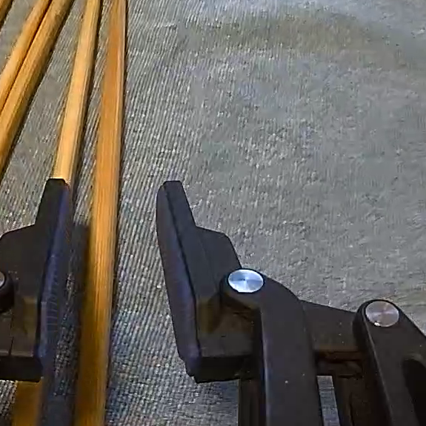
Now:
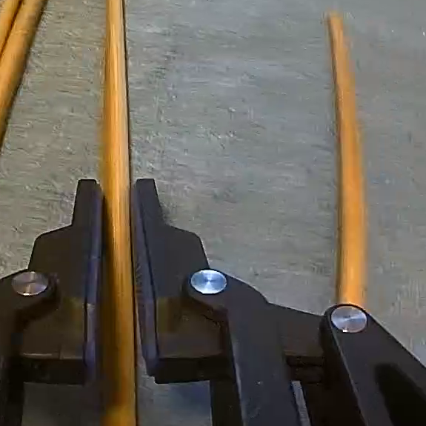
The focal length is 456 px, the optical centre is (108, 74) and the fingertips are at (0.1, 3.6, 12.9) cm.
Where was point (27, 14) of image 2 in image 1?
[54, 14]
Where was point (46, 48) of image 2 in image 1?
[69, 43]
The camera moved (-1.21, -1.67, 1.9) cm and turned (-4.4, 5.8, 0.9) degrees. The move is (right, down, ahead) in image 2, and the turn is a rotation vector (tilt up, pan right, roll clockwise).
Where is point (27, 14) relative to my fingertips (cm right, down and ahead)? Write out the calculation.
Match in image 1: (54, 14)
Lens distortion: small
With the camera's turn undone = (54, 14) rotated by (4.4, -5.8, -0.9) degrees = (4, -22)
Disparity in y = -22 - 14 = -36 px
Pixels from centre = -22 - 74 = -96 px
Depth = (focal length * move down - pixels from centre * move ahead) / disparity = (456 * (-1.67) - (-96) * 1.9) / (-36) = (-761.52 - (-182.4)) / (-36) = -579.12 / (-36) = 16.1 cm
Right of the camera = (x - centre x) * depth / focal length = (27 - 108) * 16.1 / 456 = -2.9 cm
Down from the camera = (y - centre y) * depth / focal length = (14 - 74) * 16.1 / 456 = -2.1 cm
From the fingertips = (right, down, depth) - fingertips = (-2.9, -2.1, 16.1) - (0.1, 3.6, 12.9) = (-3.0, -5.7, 3.2) cm
Between the fingers? no
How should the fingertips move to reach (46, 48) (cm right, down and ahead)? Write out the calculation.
Match in image 1: (69, 43)
Lens distortion: small
With the camera's turn undone = (69, 43) rotated by (4.4, -5.8, -0.9) degrees = (21, 8)
Disparity in y = 8 - 48 = -40 px
Pixels from centre = 8 - 74 = -66 px
Depth = (focal length * move down - pixels from centre * move ahead) / disparity = (456 * (-1.67) - (-66) * 1.9) / (-40) = (-761.52 - (-125.4)) / (-40) = -636.12 / (-40) = 15.9 cm
Right of the camera = (x - centre x) * depth / focal length = (46 - 108) * 15.9 / 456 = -2.2 cm
Down from the camera = (y - centre y) * depth / focal length = (48 - 74) * 15.9 / 456 = -0.9 cm
From the fingertips = (right, down, depth) - fingertips = (-2.2, -0.9, 15.9) - (0.1, 3.6, 12.9) = (-2.3, -4.5, 3.0) cm
Between the fingers? no
